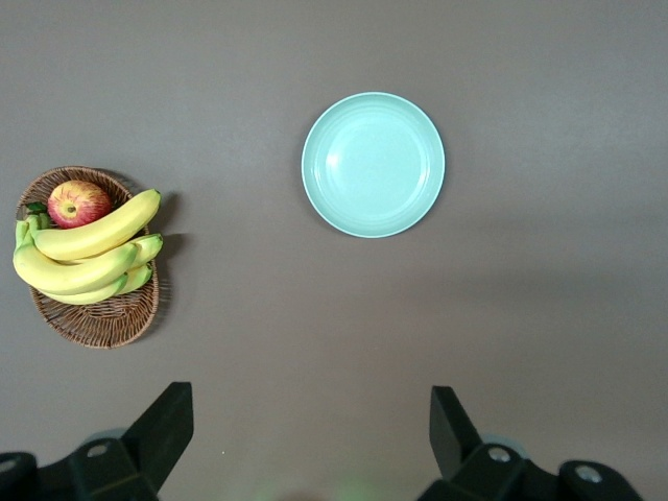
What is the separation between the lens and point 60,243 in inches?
20.99

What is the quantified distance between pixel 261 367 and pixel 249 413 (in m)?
0.087

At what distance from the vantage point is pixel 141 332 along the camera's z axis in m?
0.615

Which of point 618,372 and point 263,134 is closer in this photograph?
point 263,134

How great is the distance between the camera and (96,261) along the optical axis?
1.744ft

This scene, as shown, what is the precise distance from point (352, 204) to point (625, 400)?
1.755ft

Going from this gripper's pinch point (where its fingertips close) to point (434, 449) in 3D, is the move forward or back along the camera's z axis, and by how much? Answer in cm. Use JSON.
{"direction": "back", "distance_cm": 2.0}

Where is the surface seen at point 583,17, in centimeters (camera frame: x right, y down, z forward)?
(33.1, -31.9, 53.8)

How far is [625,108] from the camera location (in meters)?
0.556

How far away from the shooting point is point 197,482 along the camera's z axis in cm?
70.3

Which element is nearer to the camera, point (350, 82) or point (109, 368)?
point (350, 82)

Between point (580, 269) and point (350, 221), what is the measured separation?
354 mm

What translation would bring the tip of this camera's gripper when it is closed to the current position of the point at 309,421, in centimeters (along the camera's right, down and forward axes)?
(-3.6, 21.3, 50.5)

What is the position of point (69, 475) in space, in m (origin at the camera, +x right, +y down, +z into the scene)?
(-0.065, 0.054, 0.098)

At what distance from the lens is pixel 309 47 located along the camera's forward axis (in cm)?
55.7

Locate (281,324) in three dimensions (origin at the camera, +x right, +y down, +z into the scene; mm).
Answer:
(-88, 109, 637)

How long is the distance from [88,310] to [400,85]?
1.923ft

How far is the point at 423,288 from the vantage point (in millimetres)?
616

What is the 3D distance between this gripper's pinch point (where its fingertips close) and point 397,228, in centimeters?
44.1

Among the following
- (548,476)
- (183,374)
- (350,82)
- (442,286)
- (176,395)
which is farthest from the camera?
(183,374)

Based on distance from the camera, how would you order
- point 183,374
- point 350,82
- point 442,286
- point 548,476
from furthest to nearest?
point 183,374 → point 442,286 → point 350,82 → point 548,476

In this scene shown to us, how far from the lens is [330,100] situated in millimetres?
570

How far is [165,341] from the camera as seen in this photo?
0.652 m

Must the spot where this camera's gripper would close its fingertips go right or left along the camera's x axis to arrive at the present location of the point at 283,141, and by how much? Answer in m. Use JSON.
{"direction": "left", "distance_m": 0.067}

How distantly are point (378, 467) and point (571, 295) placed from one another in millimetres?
418

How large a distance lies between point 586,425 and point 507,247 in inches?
12.81

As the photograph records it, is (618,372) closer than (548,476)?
No
